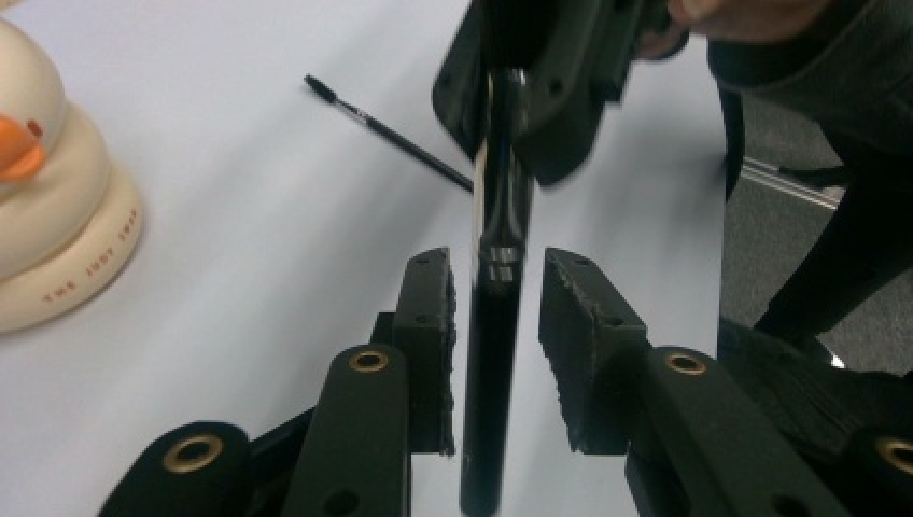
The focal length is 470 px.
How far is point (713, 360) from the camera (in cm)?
7.1
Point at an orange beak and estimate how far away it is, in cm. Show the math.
Pixel: (26, 158)
Edge pixels: (22, 128), (22, 179)
Size in pixels = 179 - 128 = 51 px
True size ≈ 1.7 cm
Distance = focal length · true size / size in pixels = 470 · 1.7 / 51 = 15.7 cm
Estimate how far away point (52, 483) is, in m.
0.172
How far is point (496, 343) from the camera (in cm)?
9.3
